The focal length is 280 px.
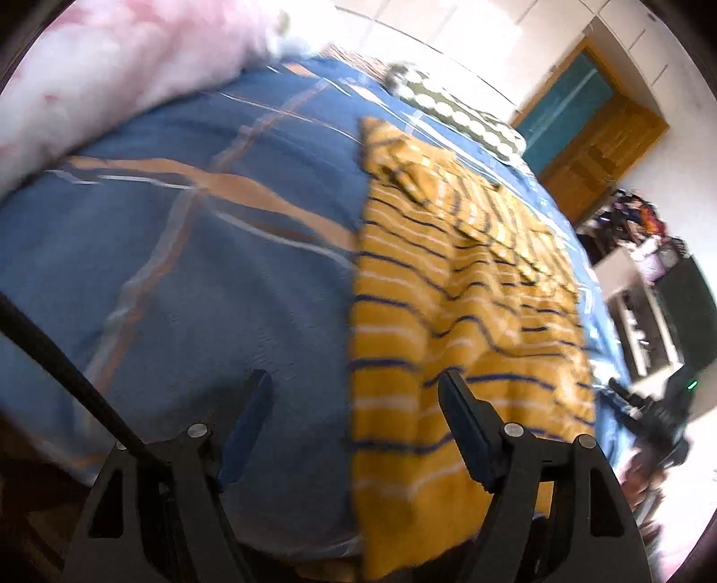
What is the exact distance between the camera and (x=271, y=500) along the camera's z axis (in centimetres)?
9.8

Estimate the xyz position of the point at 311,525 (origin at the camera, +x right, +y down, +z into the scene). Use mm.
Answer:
(-22, 112, 101)

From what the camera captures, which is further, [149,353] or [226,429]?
[149,353]

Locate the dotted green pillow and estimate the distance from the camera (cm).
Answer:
(453, 112), 52.6 cm

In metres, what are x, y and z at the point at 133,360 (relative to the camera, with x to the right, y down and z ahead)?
(-0.103, 0.028, 0.094)

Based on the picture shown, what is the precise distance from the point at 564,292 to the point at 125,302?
0.491m

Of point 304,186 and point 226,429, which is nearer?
point 226,429

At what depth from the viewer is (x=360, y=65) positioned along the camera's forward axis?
72.1 centimetres

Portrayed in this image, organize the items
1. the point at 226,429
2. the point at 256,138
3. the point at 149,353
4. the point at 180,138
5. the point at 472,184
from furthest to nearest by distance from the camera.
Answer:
the point at 472,184
the point at 256,138
the point at 180,138
the point at 149,353
the point at 226,429

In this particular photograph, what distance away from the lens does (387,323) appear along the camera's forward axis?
0.527 ft

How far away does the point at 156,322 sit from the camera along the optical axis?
108 millimetres

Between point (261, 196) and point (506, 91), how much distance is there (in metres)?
2.344

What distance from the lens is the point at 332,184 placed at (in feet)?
0.758

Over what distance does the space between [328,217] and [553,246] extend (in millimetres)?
443

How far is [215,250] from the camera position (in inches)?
5.76

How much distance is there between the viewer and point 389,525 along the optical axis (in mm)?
107

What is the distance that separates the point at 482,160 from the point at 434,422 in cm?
59.1

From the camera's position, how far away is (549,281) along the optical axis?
1.019 feet
